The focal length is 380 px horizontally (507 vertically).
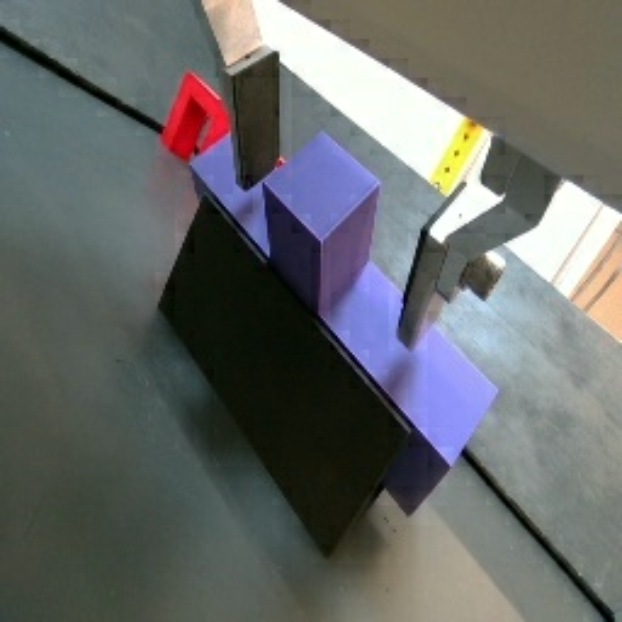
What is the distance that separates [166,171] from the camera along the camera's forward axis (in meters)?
0.36

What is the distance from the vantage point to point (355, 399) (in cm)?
13.9

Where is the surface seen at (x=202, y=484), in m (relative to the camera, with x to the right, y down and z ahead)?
(-0.034, 0.044, 0.129)

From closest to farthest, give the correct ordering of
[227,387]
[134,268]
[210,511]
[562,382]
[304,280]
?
[210,511], [304,280], [227,387], [134,268], [562,382]

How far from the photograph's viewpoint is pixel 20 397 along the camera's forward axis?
10.8 centimetres

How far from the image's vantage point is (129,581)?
9.3 centimetres

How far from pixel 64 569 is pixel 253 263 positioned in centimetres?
10.3

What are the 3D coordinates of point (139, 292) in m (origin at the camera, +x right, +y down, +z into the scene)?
(-0.081, -0.008, 0.187)

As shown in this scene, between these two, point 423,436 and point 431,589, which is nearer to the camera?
point 423,436

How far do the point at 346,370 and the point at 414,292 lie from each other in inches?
1.42

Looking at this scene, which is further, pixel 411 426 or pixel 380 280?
pixel 380 280

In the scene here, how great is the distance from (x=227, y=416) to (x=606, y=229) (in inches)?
20.00

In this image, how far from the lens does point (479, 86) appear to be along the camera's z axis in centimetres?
6.1

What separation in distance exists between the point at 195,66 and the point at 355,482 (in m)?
0.49

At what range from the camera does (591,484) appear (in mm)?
319

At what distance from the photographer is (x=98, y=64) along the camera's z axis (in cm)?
38.1

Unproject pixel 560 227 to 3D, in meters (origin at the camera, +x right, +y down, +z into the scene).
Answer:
(0.322, -0.082, 0.474)

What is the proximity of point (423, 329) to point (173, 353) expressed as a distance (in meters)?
0.11

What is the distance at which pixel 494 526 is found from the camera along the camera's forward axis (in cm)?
27.0

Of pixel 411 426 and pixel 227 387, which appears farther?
pixel 227 387

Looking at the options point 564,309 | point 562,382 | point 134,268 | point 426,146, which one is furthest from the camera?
point 426,146

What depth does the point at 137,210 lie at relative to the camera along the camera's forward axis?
0.26 m

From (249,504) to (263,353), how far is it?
0.04 metres
